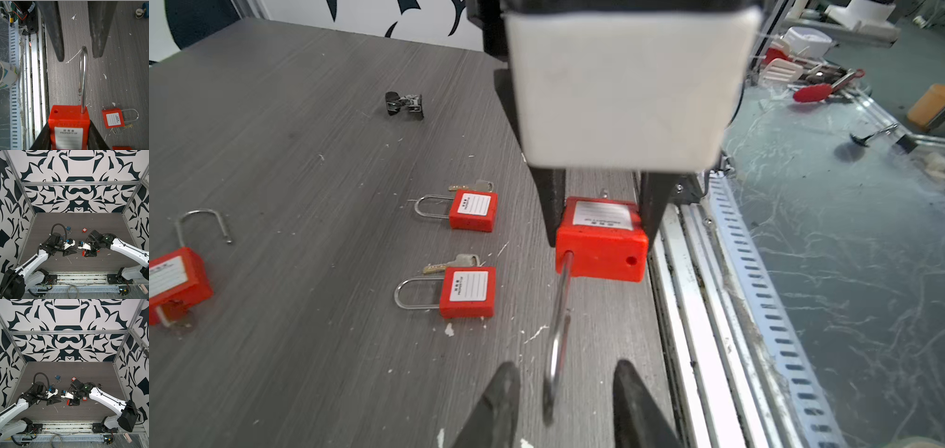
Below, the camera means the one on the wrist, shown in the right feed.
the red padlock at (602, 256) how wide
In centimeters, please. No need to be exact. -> 4 centimeters.
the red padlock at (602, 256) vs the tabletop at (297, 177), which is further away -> The tabletop.
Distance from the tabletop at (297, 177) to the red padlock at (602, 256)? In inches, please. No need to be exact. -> 16 inches.
